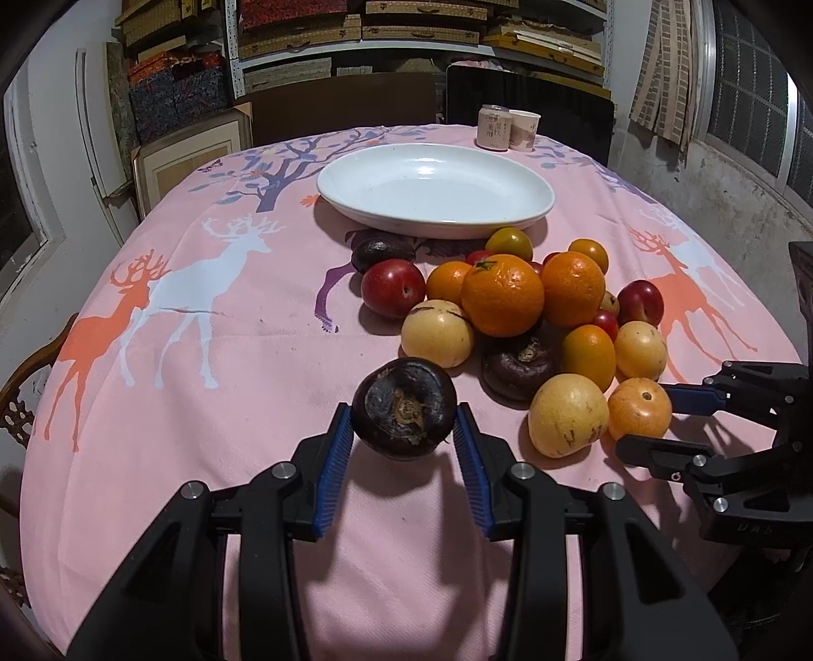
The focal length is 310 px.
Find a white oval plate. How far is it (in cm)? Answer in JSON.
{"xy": [413, 189], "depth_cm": 33.7}
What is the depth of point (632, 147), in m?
1.151
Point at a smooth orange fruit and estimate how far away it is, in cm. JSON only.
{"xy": [503, 292], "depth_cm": 14.7}
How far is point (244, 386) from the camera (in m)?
0.164
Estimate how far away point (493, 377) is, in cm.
15.9
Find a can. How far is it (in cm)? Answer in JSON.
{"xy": [495, 120], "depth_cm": 46.2}
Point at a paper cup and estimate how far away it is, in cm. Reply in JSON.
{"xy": [523, 122], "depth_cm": 47.6}
